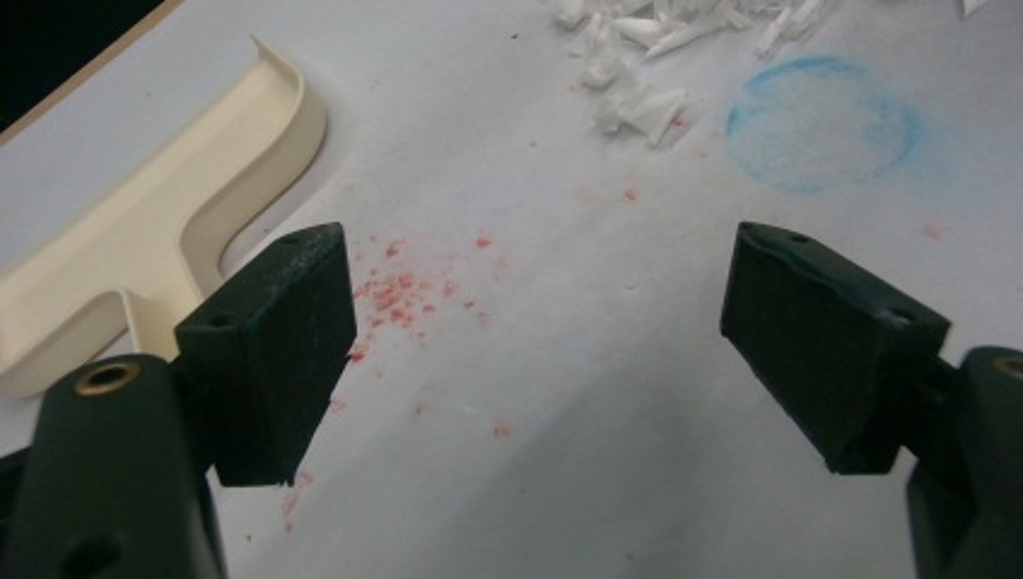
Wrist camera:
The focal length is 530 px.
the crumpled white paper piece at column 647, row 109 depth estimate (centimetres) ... 16
